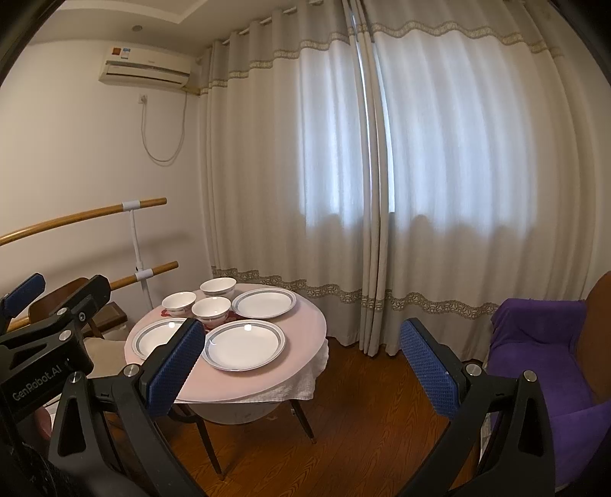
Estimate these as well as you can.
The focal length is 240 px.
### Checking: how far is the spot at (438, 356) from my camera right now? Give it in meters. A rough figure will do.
0.07

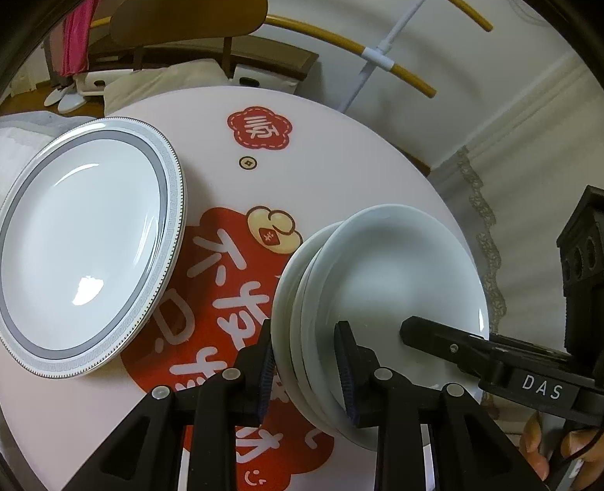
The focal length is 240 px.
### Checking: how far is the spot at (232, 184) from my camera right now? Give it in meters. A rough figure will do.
0.22

